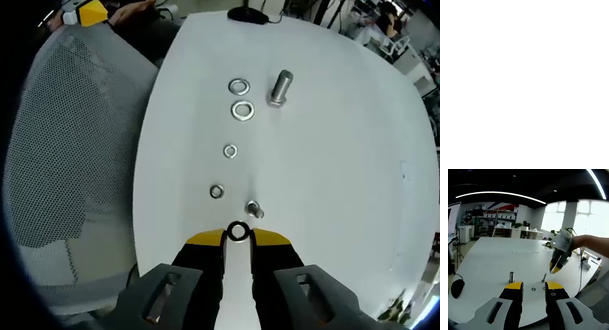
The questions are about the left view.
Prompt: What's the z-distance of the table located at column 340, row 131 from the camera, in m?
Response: The depth is 0.210 metres.

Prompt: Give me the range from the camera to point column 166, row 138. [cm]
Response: 23.2 centimetres.

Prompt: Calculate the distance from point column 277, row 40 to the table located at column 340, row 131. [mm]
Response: Looks like 250 millimetres.

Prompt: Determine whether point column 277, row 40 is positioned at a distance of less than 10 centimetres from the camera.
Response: No

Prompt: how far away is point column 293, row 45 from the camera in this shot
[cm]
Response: Estimated at 25.1 centimetres.

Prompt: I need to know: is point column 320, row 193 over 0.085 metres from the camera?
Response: Yes

